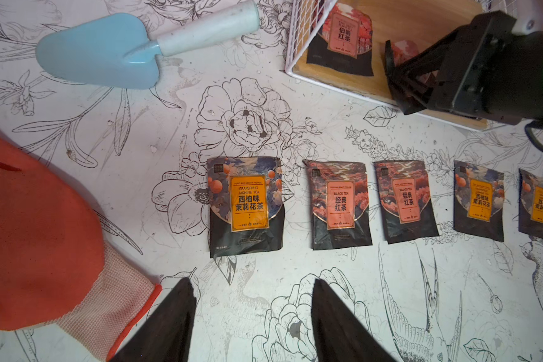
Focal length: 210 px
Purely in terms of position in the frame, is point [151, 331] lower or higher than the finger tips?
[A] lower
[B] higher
[A]
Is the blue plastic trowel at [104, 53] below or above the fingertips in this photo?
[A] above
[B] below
[A]
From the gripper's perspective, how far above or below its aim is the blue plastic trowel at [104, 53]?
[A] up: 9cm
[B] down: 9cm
[A]
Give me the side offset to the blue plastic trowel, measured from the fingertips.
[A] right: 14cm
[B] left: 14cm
[B]
